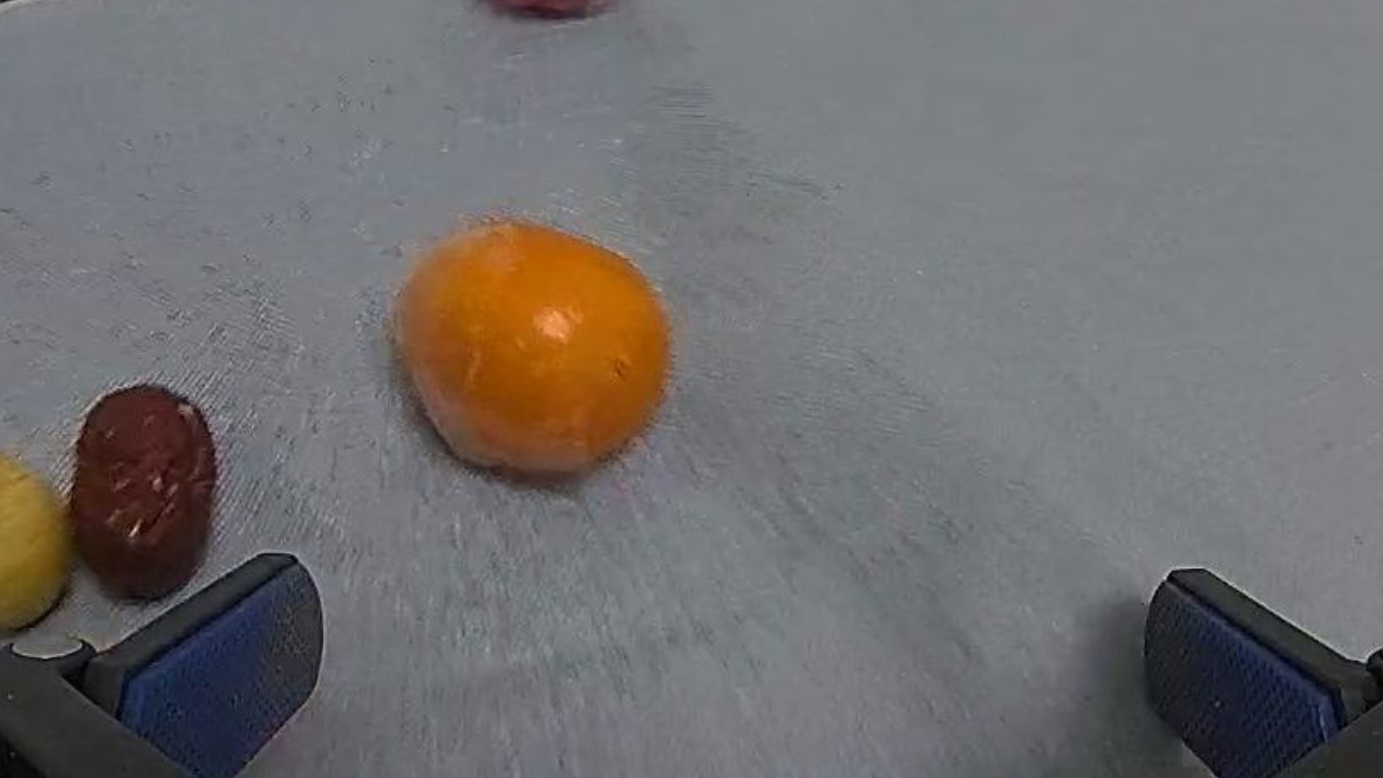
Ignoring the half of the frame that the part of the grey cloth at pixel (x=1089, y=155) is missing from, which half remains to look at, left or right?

right

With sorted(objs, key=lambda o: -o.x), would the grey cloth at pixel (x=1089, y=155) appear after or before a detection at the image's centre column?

before

